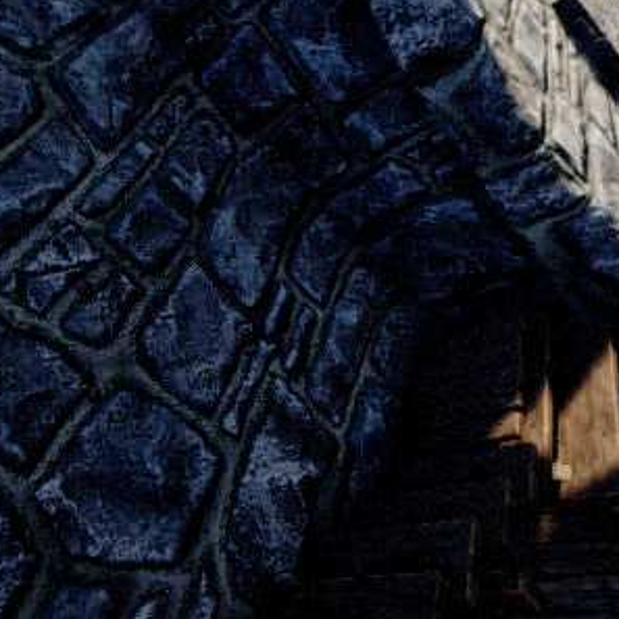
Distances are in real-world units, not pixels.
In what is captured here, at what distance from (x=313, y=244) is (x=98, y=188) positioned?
1.70 m

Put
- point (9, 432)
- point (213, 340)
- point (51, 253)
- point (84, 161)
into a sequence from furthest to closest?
point (213, 340)
point (84, 161)
point (51, 253)
point (9, 432)

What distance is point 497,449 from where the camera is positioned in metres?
3.93

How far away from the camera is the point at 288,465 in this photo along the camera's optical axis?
12.7ft

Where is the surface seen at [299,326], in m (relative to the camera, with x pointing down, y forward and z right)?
(0.08, 4.30, -0.08)

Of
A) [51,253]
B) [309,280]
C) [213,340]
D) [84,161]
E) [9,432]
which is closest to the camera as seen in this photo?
[9,432]

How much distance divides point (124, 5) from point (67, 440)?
2675mm

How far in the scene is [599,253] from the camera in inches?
169

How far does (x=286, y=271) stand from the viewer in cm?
438

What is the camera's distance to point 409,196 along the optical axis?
4679 millimetres

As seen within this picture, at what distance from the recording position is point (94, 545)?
292cm

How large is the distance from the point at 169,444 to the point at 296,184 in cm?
208

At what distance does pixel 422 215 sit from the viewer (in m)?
4.77

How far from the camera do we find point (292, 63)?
13.6ft

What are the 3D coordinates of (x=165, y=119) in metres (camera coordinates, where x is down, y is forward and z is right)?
(-1.19, 3.98, -0.91)

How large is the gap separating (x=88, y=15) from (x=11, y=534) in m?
2.89

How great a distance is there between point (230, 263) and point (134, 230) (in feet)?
2.24

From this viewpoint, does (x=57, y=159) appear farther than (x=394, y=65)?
No

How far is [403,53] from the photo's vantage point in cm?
365

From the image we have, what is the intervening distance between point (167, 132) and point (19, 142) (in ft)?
3.38

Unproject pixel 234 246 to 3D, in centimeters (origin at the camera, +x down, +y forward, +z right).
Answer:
(-40, 409, -48)

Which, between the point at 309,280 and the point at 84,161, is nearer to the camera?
the point at 84,161

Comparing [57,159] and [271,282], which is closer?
[57,159]
